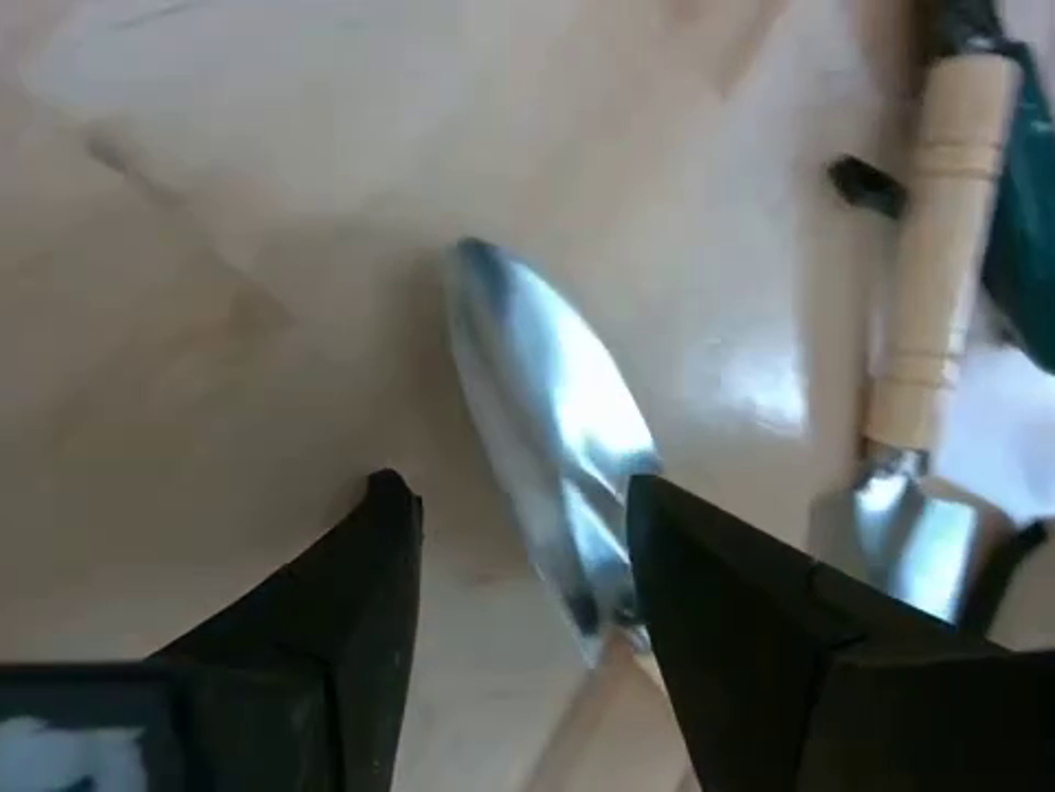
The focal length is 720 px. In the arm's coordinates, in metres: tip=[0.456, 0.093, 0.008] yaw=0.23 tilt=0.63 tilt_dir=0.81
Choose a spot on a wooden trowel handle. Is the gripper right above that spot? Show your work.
Wooden trowel handle: pixel (970, 91)
Going straight down, the gripper lands at: (518, 505)
Offset right in the picture ≈ 0.117 m
Offset up in the picture ≈ 0.086 m
Picture right, in the arm's axes = (cos(yaw), sin(yaw)) = (cos(0.23), sin(0.23)) = (0.974, 0.228)
Picture up, in the arm's axes = (-sin(yaw), cos(yaw)) = (-0.228, 0.974)
Move = offset right × picture right + offset up × picture up = 0.117 × (0.974, 0.228) + 0.086 × (-0.228, 0.974) = (0.094, 0.110) m
Goal = tip + move = (0.456, 0.093) + (0.094, 0.110) = (0.550, 0.203) m
Distance to move = √(0.094² + 0.110²) = 0.145 m
Lined up (within 0.02 m)? 0.145 ≥ 0.02, so no
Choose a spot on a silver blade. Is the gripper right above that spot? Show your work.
Silver blade: pixel (559, 425)
Going straight down, the gripper lands at: (518, 505)
Offset right in the picture ≈ 0.004 m
Offset up in the picture ≈ 0.013 m
Picture right, in the arm's axes = (cos(yaw), sin(yaw)) = (cos(0.23), sin(0.23)) = (0.974, 0.228)
Picture up, in the arm's axes = (-sin(yaw), cos(yaw)) = (-0.228, 0.974)
Move = offset right × picture right + offset up × picture up = 0.004 × (0.974, 0.228) + 0.013 × (-0.228, 0.974) = (0.001, 0.014) m
Goal = tip + move = (0.456, 0.093) + (0.001, 0.014) = (0.457, 0.107) m
Distance to move = √(0.001² + 0.014²) = 0.014 m
Lined up (within 0.02 m)? 0.014 < 0.02, so yes
